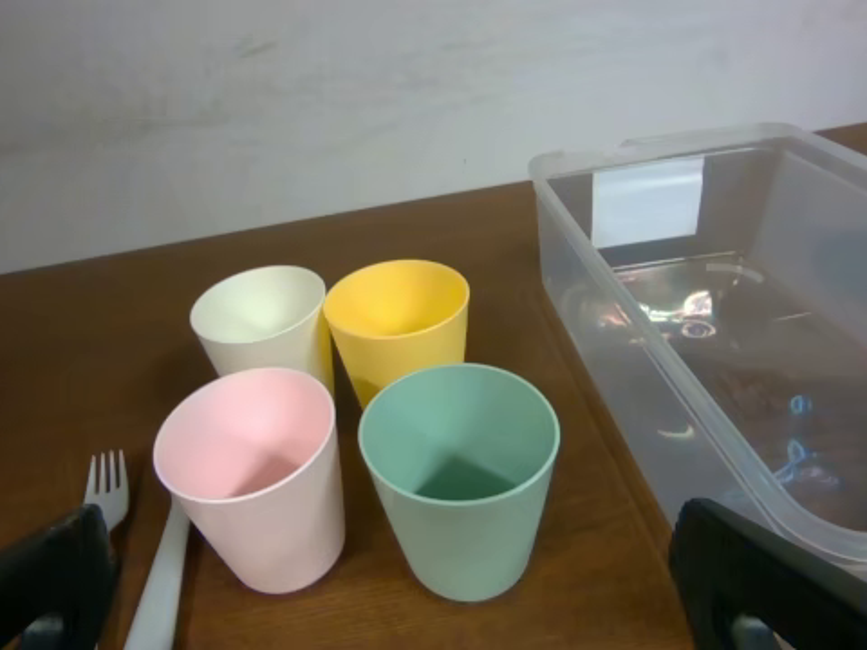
Q1. How far forward must the end effector still travel before its fingertips draw level with the pink cup at (246, 463)?
A1. Looks like 15.8 centimetres.

Q2. The pink cup at (246, 463), left of the hand or right of it?
A2. For the pink cup at (246, 463), it's left.

Q3. quick check: the teal cup at (459, 423) left or right of the tool tip
A3. The teal cup at (459, 423)? right.

Q4. how far forward along the gripper's pointing direction is the yellow cup at (400, 300) relative to the finger tips
A4. Roughly 24.8 centimetres.

Q5. Please report the distance between the lens and the teal cup at (459, 423).
A5. The camera is 27.0 centimetres from the teal cup at (459, 423).

